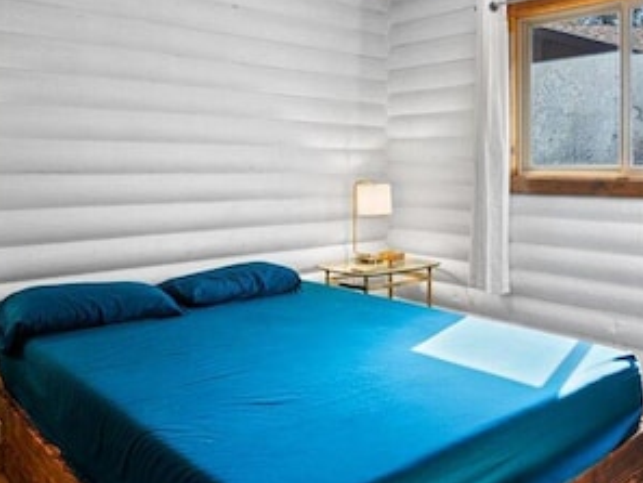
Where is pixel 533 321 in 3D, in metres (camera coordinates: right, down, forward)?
(1.33, 0.49, 4.05)

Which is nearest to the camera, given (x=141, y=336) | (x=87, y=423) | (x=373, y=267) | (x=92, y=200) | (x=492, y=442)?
(x=492, y=442)

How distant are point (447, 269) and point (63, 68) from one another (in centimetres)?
271

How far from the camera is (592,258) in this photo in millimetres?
3710

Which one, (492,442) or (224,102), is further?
(224,102)

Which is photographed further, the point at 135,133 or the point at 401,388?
the point at 135,133

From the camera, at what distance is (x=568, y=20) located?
3866mm

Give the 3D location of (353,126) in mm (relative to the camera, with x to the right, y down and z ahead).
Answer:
(248, -844, 4716)

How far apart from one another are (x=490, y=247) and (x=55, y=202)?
250 centimetres

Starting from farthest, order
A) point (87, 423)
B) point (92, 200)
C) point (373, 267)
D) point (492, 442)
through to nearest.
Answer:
point (373, 267)
point (92, 200)
point (87, 423)
point (492, 442)

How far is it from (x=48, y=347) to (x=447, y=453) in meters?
1.74

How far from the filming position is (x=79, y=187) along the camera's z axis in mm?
3514

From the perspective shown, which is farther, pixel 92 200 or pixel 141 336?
pixel 92 200

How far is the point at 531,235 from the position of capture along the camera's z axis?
402 centimetres

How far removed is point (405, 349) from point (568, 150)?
200 cm

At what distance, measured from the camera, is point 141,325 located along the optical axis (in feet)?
10.3

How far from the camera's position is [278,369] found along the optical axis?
8.17 ft

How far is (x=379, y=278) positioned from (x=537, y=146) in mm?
1354

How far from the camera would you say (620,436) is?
2.37 m

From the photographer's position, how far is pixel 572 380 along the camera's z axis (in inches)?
89.2

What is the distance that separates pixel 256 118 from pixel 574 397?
2.70 m

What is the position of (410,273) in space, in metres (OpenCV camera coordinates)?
(0.62, 0.21, 4.51)

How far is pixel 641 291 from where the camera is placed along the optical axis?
349 centimetres
